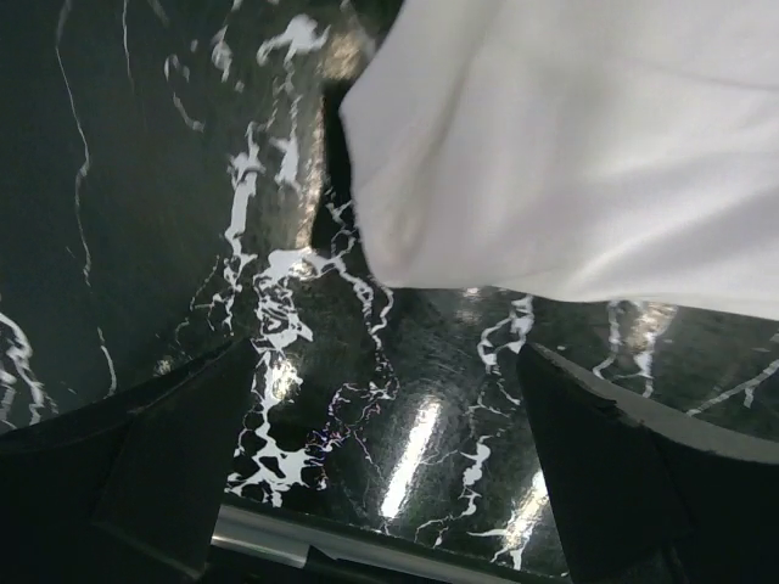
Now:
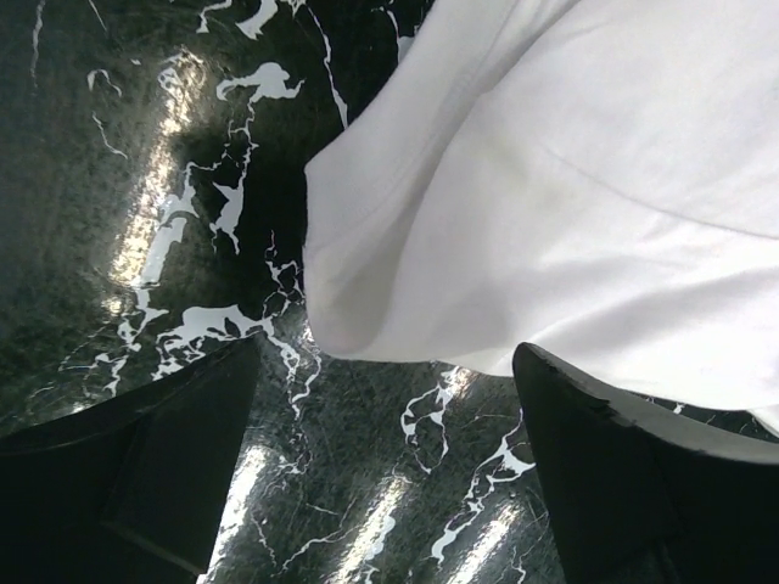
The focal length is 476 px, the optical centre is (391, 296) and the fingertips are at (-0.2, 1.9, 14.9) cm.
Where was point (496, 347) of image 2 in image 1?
[561, 270]
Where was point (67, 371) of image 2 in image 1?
[195, 309]
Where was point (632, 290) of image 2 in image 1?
[730, 191]
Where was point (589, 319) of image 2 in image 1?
[677, 231]
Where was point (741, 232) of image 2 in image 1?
out of view
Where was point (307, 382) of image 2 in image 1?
[382, 314]
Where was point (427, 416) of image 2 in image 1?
[506, 346]
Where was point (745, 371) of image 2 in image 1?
out of view
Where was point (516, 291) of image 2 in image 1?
[572, 208]
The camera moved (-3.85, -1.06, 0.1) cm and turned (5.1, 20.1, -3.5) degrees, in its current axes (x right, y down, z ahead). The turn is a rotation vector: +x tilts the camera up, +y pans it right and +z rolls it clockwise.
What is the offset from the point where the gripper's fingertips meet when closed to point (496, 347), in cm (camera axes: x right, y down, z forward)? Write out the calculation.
Same point in image 1: (561, 270)
Lens distortion: small
Corrected for the turn = (561, 270) rotated by (-5.1, -20.1, 3.5) degrees = (387, 318)
Shift in x = 387 - 496 = -109 px
Pixels from centre = 387 - 391 = -4 px
Depth = (focal length × move right - pixels from centre × move ahead) / shift = (476 × (-3.85) - (-4) × 0.1) / (-109) = (-1832.6 - (-0.4)) / (-109) = -1832.2 / (-109) = 16.8 cm
Right of the camera = (x - centre x) × depth / focal length = (496 - 391) × 16.8 / 476 = 3.7 cm
Down from the camera = (y - centre y) × depth / focal length = (347 - 296) × 16.8 / 476 = 1.8 cm
From the fingertips = (right, down, depth) - fingertips = (3.7, 1.8, 16.8) - (-0.2, 1.9, 14.9) = (3.9, -0.1, 1.9) cm
If I closed now, would that point be between the fingertips? maybe
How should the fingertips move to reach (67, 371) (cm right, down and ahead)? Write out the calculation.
Same point in image 1: (195, 309)
Lens distortion: small
Corrected for the turn = (195, 309) rotated by (-5.1, -20.1, 3.5) degrees = (-49, 340)
Shift in x = -49 - 67 = -116 px
Pixels from centre = -49 - 391 = -440 px
Depth = (focal length × move right - pixels from centre × move ahead) / shift = (476 × (-3.85) - (-440) × 0.1) / (-116) = (-1832.6 - (-44)) / (-116) = -1788.6 / (-116) = 15.4 cm
Right of the camera = (x - centre x) × depth / focal length = (67 - 391) × 15.4 / 476 = -10.5 cm
Down from the camera = (y - centre y) × depth / focal length = (371 - 296) × 15.4 / 476 = 2.4 cm
From the fingertips = (right, down, depth) - fingertips = (-10.5, 2.4, 15.4) - (-0.2, 1.9, 14.9) = (-10.3, 0.5, 0.5) cm
If I closed now, would that point be between the fingertips? no
